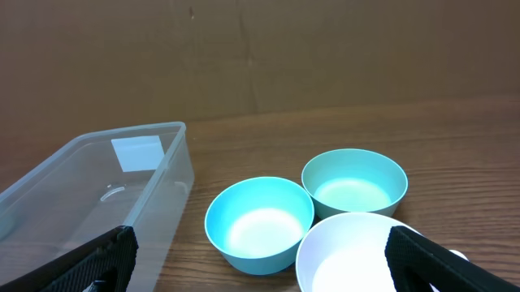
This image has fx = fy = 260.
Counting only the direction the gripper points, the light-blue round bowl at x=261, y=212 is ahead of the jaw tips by 20.4 cm.
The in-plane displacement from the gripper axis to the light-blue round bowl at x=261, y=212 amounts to 0.3 cm to the right and 15.1 cm down.
